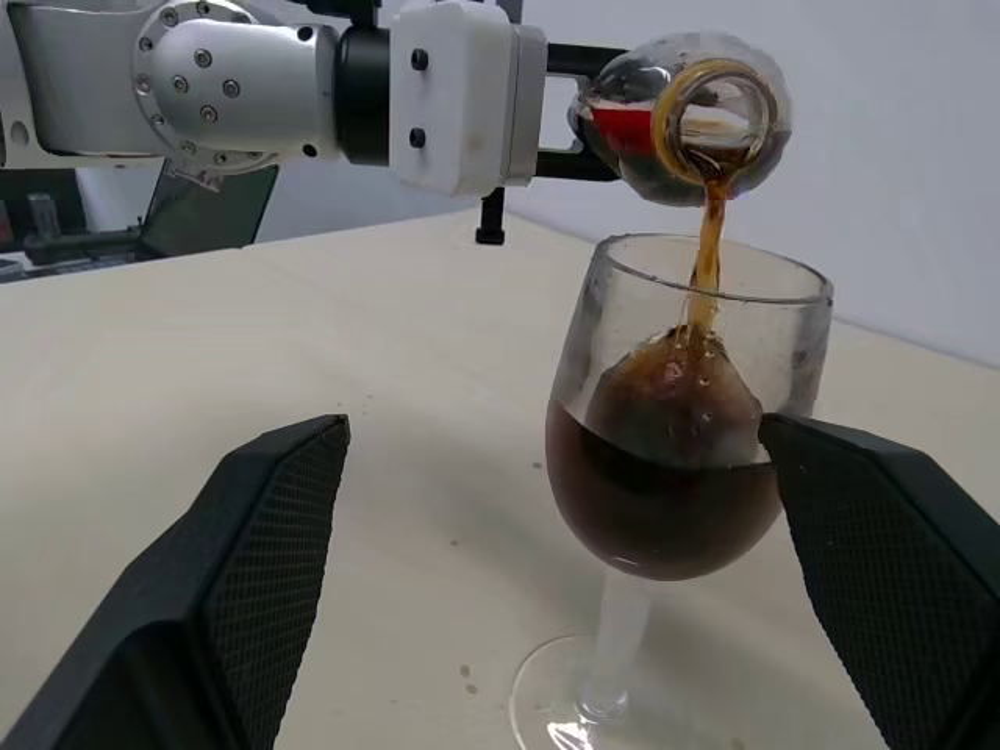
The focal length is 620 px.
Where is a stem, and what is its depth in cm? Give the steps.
Pixel: (602, 686)
Opposite edges: (597, 643), (637, 652)
Size in the image = √((637 - 597)² + (652 - 643)²) = 41 px
Actual size ≈ 1.5 cm
Depth = focal length · actual size / size in the image = 620 · 1.5 / 41 = 22.7 cm
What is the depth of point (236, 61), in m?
0.203
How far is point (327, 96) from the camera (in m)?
0.210
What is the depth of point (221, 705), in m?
0.060
